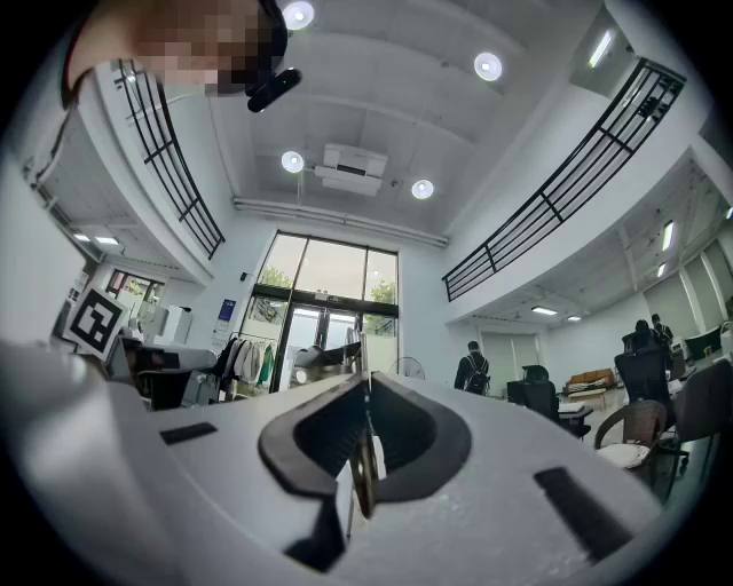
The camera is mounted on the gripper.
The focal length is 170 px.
- How far is the surface at (520, 347) from where the picture was taken? Tell me briefly.
- Roughly 4.26m.
- Compute the depth difference, the surface at (404, 161) minus the surface at (490, 267). Answer in a sentence.
- Depth difference is 0.88m.
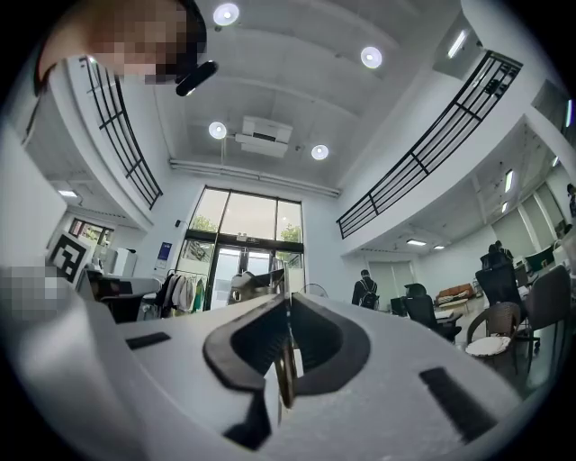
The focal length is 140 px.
- How far is the surface at (169, 275) from where the picture was taken? Tell me briefly.
- Roughly 2.40m.
- Compute the depth difference, the surface at (296, 248) minus the surface at (368, 195). Answer in a sentence.
- Depth difference is 0.72m.
